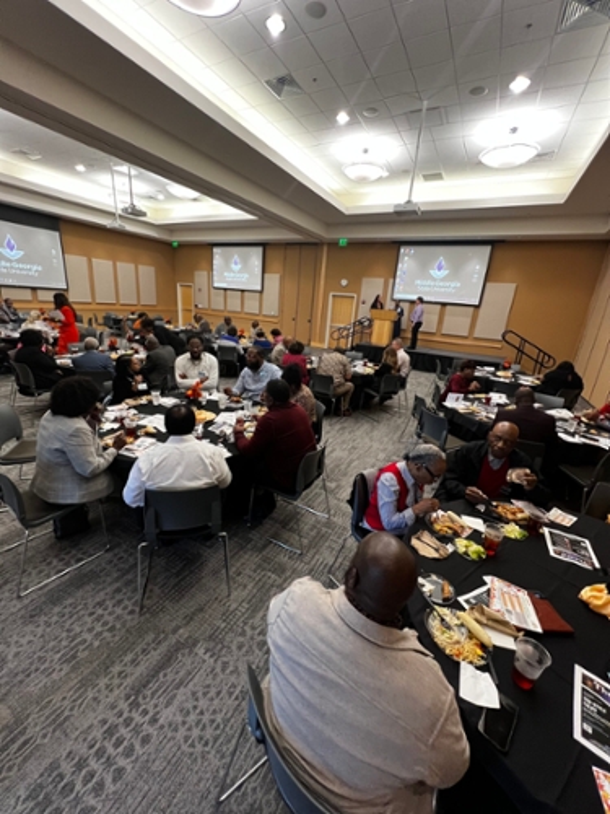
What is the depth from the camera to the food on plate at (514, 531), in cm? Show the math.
Edge pixels: (501, 526), (527, 535)
Physical size across the view ≈ 15.5 cm
Apparent size = √((527 − 501)² + (535 − 526)²) = 28 px
Focal length ≈ 330 px
Distance = focal length × physical size ÷ apparent size = 330 × 15.5 ÷ 28 = 182.7 cm
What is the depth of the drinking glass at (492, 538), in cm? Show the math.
Edge pixels: (495, 524), (489, 556)
Physical size across the view ≈ 16.8 cm
Apparent size = √((495 − 489)² + (556 − 524)²) = 33 px
Distance = focal length × physical size ÷ apparent size = 330 × 16.8 ÷ 33 = 168.0 cm
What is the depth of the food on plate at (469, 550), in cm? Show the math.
Edge pixels: (453, 543), (486, 555)
Physical size across the view ≈ 17.4 cm
Apparent size = √((486 − 453)² + (555 − 543)²) = 35 px
Distance = focal length × physical size ÷ apparent size = 330 × 17.4 ÷ 35 = 164.1 cm
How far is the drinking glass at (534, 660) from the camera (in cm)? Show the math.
Edge pixels: (528, 636), (528, 690)
Physical size across the view ≈ 17.7 cm
Apparent size = 690 − 636 = 54 px
Distance = focal length × physical size ÷ apparent size = 330 × 17.7 ÷ 54 = 108.2 cm
